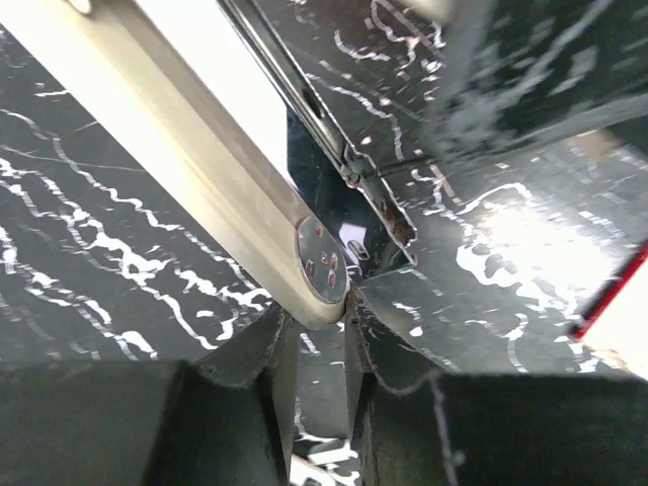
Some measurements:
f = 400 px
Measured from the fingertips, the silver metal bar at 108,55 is 4.0 inches away.
